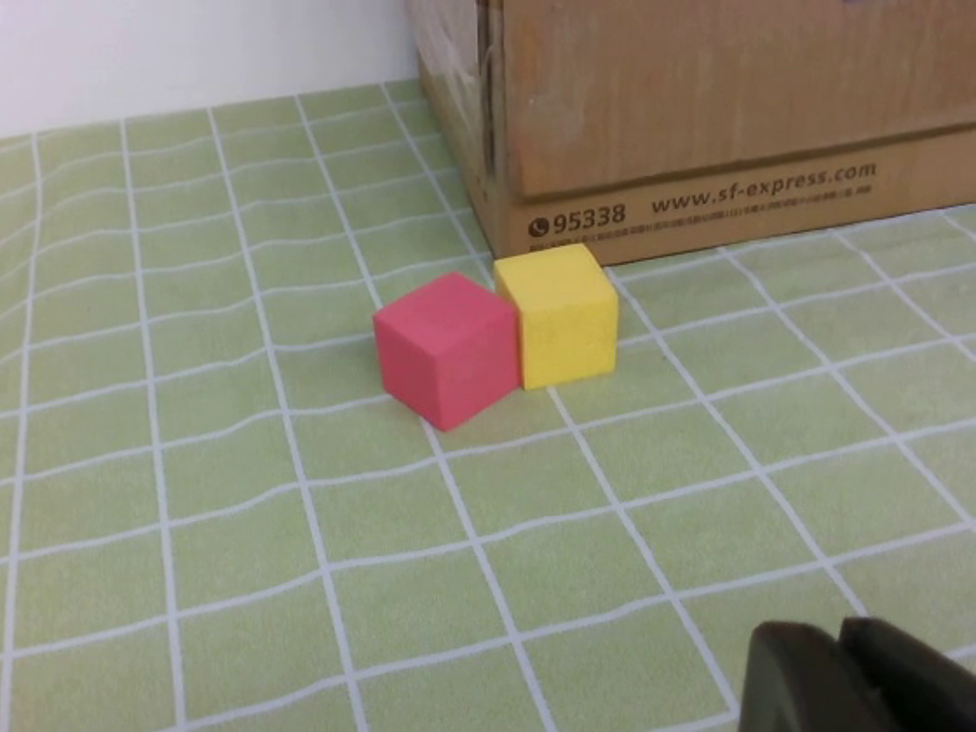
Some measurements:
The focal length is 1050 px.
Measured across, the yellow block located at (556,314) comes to 1.5 in.
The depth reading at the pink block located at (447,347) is 14.7 in.
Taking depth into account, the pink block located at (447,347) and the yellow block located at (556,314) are 1.8 in apart.
